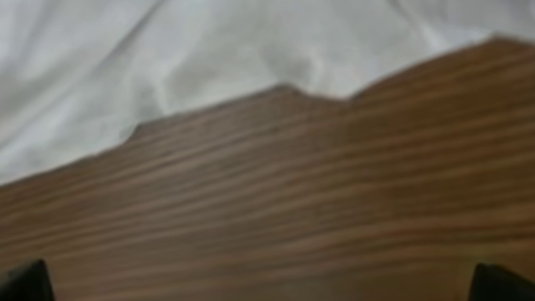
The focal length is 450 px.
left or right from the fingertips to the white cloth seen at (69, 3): left
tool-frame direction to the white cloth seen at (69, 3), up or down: up
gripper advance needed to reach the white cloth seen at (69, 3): 0.086 m
